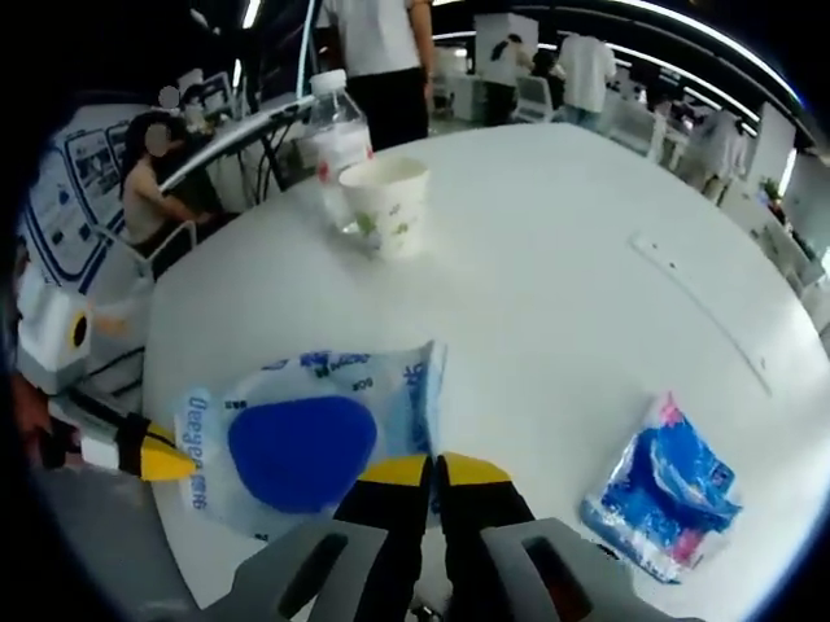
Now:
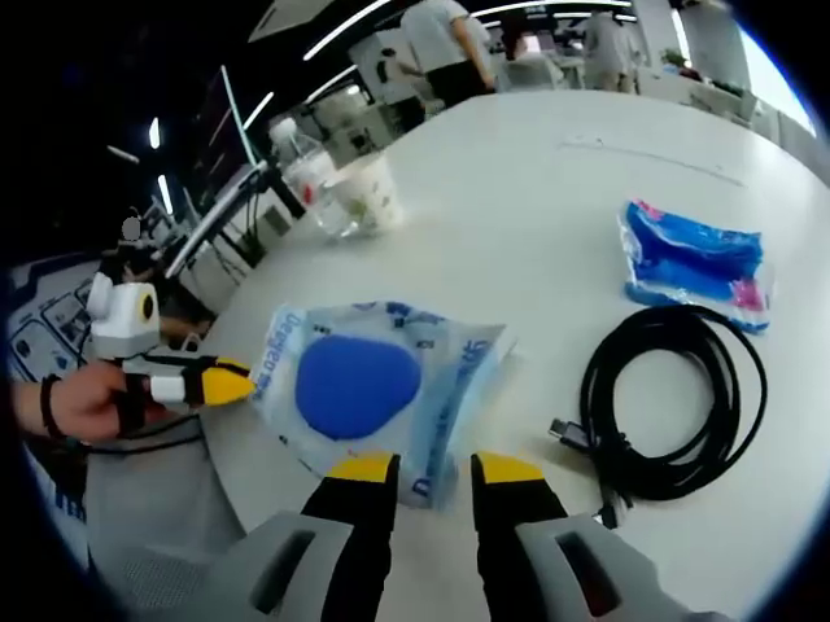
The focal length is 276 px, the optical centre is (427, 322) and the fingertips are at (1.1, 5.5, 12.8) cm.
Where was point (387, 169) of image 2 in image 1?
[423, 189]
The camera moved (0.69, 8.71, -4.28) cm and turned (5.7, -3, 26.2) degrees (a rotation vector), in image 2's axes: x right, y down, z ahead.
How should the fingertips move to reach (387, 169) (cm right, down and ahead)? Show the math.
Match in image 1: (423, 189)
Lens distortion: too large to triangulate
Depth ≈ 25.7 cm
Right of the camera ≈ -4.3 cm
Down from the camera ≈ -16.3 cm
Offset = (right, down, depth) - fingertips = (-4.3, -16.3, 25.7) - (1.1, 5.5, 12.8) = (-5.4, -21.8, 12.9) cm
Between the fingers? no
